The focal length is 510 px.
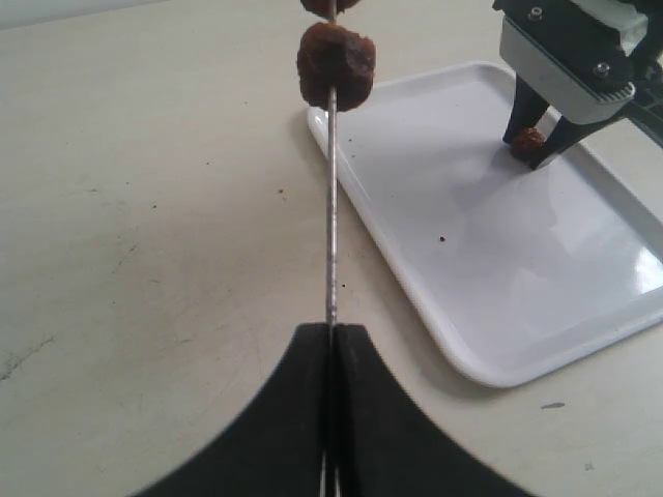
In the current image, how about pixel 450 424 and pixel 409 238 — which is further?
pixel 409 238

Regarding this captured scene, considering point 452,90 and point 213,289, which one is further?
point 452,90

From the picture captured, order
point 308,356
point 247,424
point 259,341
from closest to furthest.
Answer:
point 247,424 < point 308,356 < point 259,341

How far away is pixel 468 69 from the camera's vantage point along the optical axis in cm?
44.8

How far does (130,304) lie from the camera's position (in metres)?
0.300

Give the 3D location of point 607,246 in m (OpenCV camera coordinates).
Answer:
(0.185, 0.015, 0.342)

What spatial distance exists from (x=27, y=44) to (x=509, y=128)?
0.415m

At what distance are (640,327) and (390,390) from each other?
278mm

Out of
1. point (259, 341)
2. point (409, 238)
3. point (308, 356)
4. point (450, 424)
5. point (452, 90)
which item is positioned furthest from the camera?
point (452, 90)

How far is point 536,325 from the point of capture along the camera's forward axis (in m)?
0.304

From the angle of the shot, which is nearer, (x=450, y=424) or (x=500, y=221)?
(x=450, y=424)

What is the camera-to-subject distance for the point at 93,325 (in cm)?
29.1

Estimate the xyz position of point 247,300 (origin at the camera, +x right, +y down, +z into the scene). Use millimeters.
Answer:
(-49, 45, 305)

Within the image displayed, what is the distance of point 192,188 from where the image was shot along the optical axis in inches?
14.07

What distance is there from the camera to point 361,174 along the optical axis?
0.372 metres

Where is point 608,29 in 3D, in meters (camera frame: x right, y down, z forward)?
(0.135, -0.095, 0.249)

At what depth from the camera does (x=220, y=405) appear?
0.875ft

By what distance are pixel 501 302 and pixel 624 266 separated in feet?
0.297

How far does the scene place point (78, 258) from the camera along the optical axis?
12.51 inches

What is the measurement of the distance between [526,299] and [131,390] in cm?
23.3

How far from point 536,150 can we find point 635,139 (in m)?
0.105

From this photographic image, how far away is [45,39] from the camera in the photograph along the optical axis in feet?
1.500

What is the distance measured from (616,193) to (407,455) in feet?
1.188
